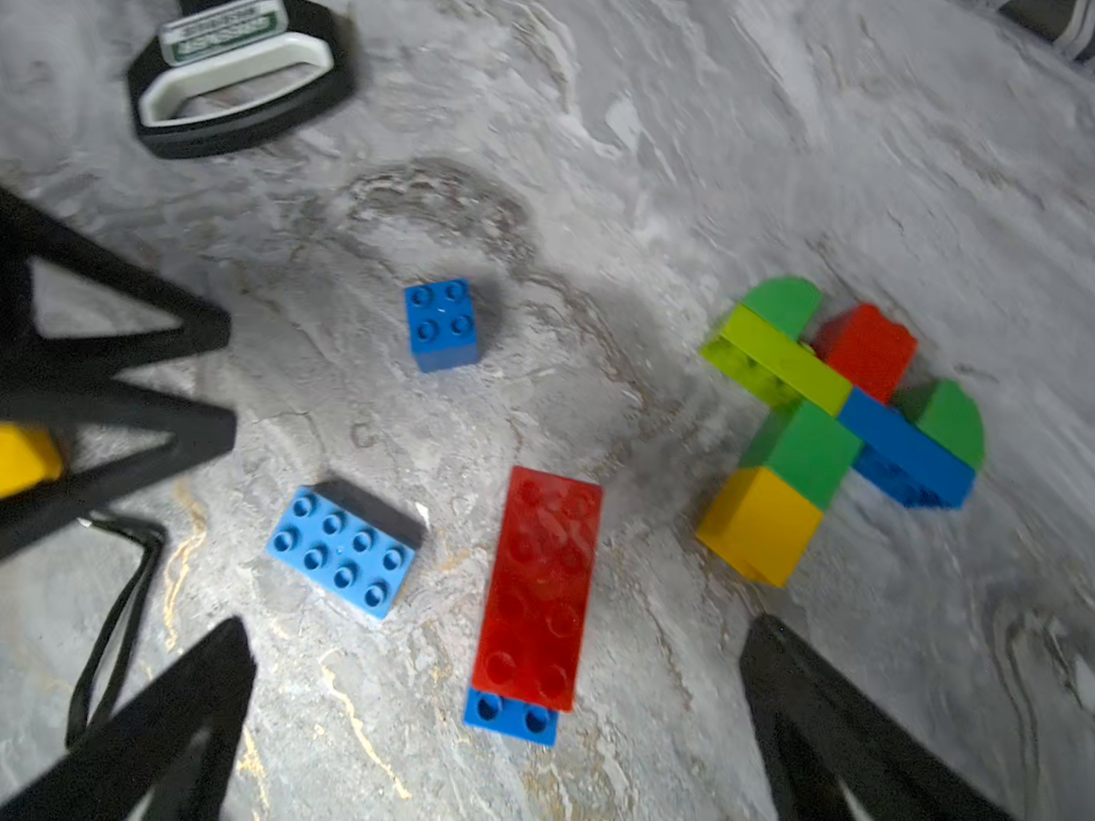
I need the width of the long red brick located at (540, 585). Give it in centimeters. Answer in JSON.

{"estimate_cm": 3.2}

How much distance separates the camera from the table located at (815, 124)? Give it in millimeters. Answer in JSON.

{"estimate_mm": 310}

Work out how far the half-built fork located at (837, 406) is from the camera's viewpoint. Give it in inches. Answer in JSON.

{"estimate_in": 9.4}

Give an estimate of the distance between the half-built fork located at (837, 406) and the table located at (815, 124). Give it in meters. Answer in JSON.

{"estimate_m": 0.177}

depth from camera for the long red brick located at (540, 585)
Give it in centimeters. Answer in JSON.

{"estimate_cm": 15.7}

